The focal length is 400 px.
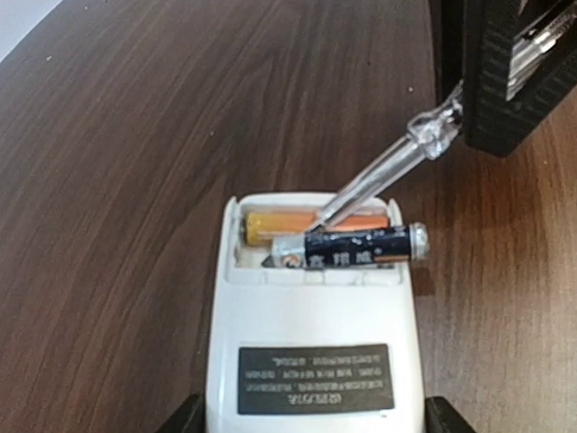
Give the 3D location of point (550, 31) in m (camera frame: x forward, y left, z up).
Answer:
(0.088, -0.074, 0.053)

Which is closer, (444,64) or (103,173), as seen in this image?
(444,64)

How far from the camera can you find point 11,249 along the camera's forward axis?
7.22 inches

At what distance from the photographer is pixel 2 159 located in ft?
0.80

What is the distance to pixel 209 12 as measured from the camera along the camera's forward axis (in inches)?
10.64

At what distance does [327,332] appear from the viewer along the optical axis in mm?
95

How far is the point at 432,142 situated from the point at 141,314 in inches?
4.54

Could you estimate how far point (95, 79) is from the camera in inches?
10.36

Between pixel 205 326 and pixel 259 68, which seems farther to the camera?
pixel 259 68

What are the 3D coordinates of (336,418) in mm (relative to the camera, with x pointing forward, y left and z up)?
(83, -10, -46)

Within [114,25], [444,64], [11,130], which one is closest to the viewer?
[444,64]

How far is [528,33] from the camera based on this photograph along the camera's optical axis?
3.63 inches

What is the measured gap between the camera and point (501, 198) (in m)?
0.12

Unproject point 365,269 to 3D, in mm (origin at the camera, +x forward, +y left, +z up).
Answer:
(106, -21, -14)

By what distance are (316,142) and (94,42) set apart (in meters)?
0.27

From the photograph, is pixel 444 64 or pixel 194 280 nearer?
pixel 444 64

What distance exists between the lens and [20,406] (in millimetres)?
129

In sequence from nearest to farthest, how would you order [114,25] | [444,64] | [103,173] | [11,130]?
[444,64] → [103,173] → [11,130] → [114,25]

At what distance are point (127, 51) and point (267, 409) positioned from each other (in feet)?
0.92

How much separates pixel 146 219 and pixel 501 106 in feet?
0.46

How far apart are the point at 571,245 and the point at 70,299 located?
0.19 metres

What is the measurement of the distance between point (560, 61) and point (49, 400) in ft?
0.68

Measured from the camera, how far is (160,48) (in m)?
0.26
